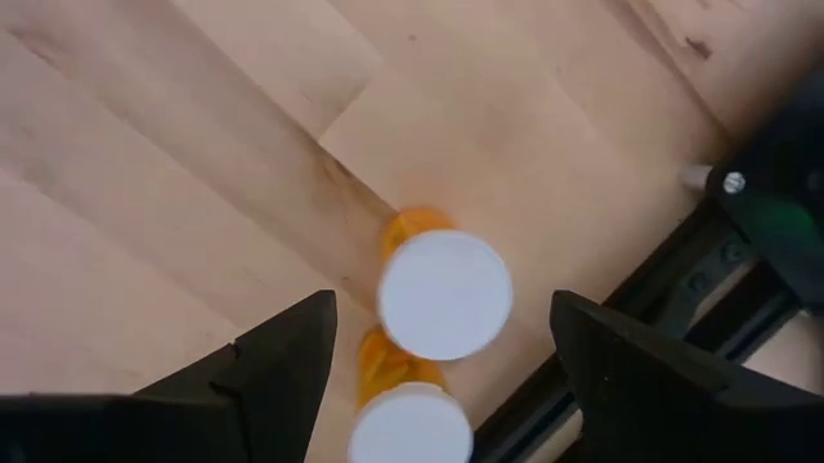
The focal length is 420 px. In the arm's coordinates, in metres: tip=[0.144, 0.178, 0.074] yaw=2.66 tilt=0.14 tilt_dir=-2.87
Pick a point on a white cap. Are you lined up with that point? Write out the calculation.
White cap: pixel (444, 291)
Going straight down, the gripper lands at: (435, 272)
Offset right in the image ≈ 0.004 m
Offset up in the image ≈ -0.007 m
Image right, in the arm's axes = (cos(yaw), sin(yaw)) = (cos(2.66), sin(2.66)) = (-0.886, 0.463)
Image up, in the arm's axes = (-sin(yaw), cos(yaw)) = (-0.463, -0.886)
Move = offset right * image right + offset up * image up = 0.004 * (-0.886, 0.463) + (-0.007) * (-0.463, -0.886) = (0.000, 0.008) m
Target = tip + move = (0.144, 0.178) + (0.000, 0.008) = (0.144, 0.186) m
Distance to move = sqrt(0.000^2 + 0.008^2) = 0.008 m
Lined up (within 0.02 m)? 0.008 < 0.02, so yes
